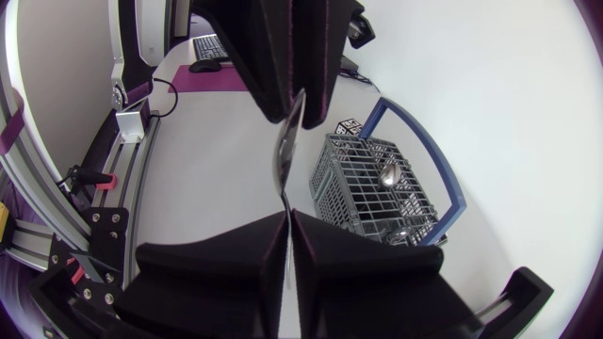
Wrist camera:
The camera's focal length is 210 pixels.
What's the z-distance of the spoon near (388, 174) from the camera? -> Its depth is about 272 millimeters.
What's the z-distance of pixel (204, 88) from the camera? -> Its depth is about 607 millimeters.
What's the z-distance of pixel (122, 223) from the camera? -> Its depth is about 222 millimeters.
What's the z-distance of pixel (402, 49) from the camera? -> Its depth is about 777 millimeters.
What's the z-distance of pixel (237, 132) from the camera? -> Its depth is about 488 millimeters.
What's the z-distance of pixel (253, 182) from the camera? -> Its depth is about 393 millimeters.
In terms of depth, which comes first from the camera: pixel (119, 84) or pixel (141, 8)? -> Looks like pixel (119, 84).
